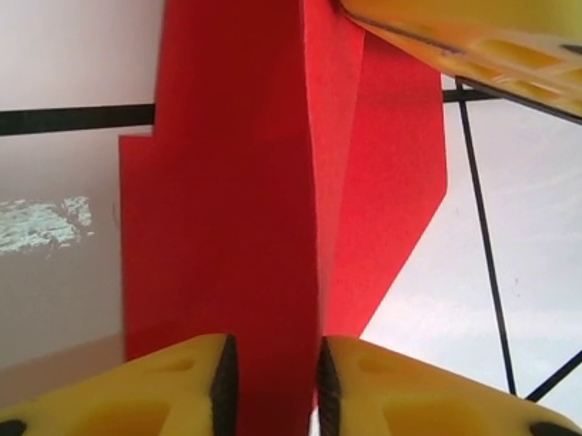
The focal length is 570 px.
Find the gripper displacement, left-right and up-down in the camera view, that aligns it with the red paper near (274, 187). (Unit: inches) No need to be exact.
0 left; 1 up
Find the distance between the red paper near (274, 187) and the camera. (Unit: inches) No need to be exact.
4
